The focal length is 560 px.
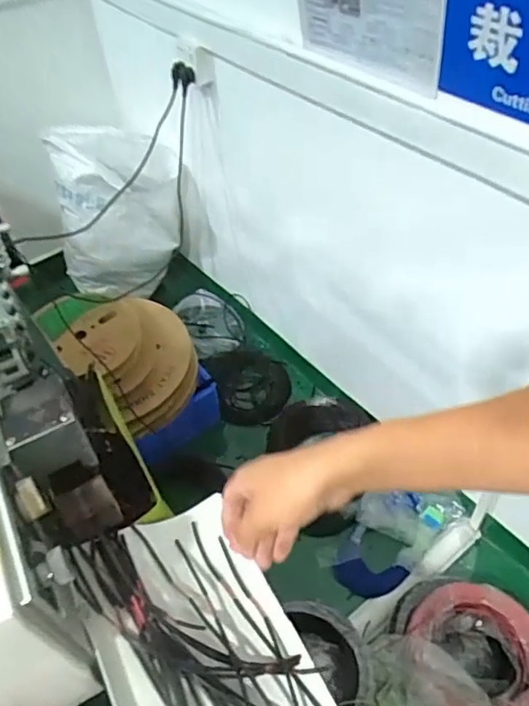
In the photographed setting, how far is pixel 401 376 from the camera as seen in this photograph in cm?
137.3

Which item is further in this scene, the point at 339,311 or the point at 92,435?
the point at 339,311

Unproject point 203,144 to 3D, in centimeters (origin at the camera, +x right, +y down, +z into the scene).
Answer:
(-16.1, -55.0, 148.3)

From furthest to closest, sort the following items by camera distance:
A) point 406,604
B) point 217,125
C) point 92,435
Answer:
point 217,125, point 406,604, point 92,435

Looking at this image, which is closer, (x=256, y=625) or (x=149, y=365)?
(x=256, y=625)

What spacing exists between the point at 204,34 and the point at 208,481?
3.604 ft

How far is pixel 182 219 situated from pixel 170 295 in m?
0.425

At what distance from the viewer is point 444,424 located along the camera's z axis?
0.414 meters

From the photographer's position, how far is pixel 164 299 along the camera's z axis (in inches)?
86.18

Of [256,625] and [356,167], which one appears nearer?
[256,625]

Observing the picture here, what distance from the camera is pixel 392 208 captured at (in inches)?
43.17

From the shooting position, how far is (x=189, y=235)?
1858 mm

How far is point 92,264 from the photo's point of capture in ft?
5.900

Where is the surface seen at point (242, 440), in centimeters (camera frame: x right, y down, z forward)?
(-7.0, 27.5, 175.3)

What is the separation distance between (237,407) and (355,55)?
1062 millimetres

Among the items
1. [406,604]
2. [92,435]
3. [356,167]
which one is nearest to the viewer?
[92,435]

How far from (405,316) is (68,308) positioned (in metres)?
0.827

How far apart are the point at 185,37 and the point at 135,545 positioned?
1181 millimetres

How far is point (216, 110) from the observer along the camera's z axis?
1358mm

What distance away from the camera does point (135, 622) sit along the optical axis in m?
0.531

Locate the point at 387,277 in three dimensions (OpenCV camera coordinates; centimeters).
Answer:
(27.3, -16.8, 124.9)

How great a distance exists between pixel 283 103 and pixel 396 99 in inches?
11.81

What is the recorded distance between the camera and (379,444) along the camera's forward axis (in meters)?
0.419
